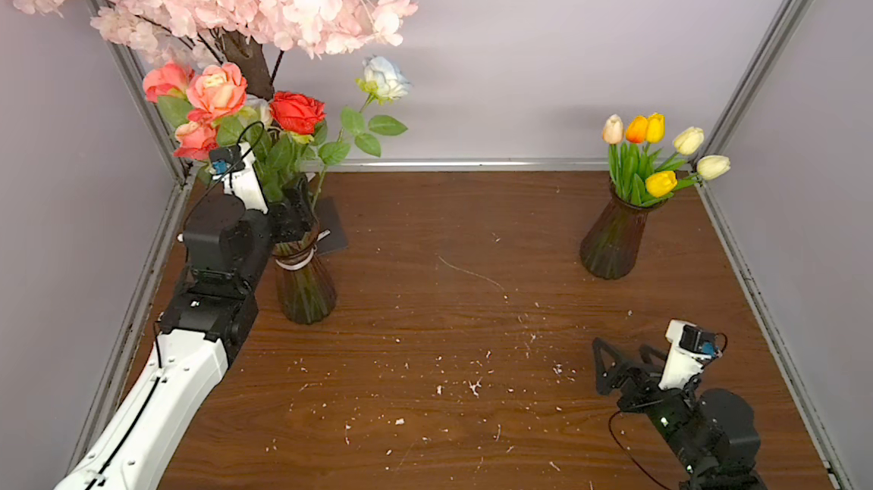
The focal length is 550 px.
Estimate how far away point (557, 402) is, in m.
0.892
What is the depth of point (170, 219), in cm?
120.5
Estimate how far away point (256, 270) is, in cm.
64.1
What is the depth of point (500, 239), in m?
1.099
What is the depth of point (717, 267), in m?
1.067
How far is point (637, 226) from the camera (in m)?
0.944
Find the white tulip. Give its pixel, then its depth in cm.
(711, 165), 83.1 cm
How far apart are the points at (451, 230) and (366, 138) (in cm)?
36.0
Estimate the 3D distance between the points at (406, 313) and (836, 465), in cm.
72.7
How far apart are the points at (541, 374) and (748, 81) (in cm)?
69.3
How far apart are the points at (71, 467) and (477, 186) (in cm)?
89.2
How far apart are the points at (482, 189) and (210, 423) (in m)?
0.699
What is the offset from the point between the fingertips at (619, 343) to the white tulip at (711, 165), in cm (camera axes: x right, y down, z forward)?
14.4, -26.6, 1.4
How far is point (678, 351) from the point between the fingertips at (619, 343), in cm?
11.0
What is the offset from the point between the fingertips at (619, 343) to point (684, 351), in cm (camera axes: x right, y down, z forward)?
4.2, -1.5, -10.9
